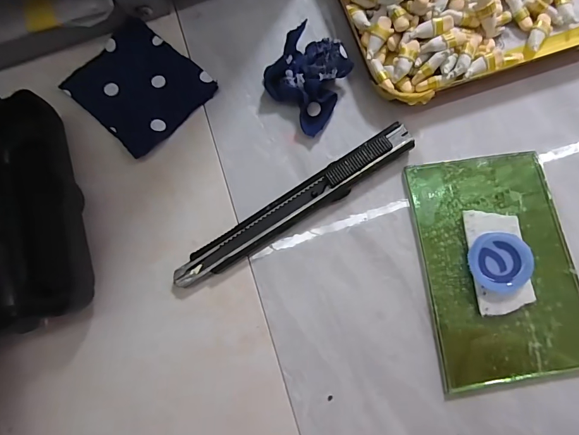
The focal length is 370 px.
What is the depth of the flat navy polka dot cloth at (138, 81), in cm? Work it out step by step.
Edge pixels: (102, 49), (178, 127)
True size across the line of sight ≈ 6.0 cm
Size in the image = sqrt((178 - 102)^2 + (127 - 49)^2) = 109 px
Depth = focal length * true size / size in the image = 370 * 6.0 / 109 = 20.4 cm
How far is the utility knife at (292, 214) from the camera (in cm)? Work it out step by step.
Edge pixels: (175, 285), (410, 133)
True size across the line of sight ≈ 13.9 cm
Size in the image = sqrt((410 - 175)^2 + (285 - 133)^2) = 280 px
Depth = focal length * true size / size in the image = 370 * 13.9 / 280 = 18.4 cm
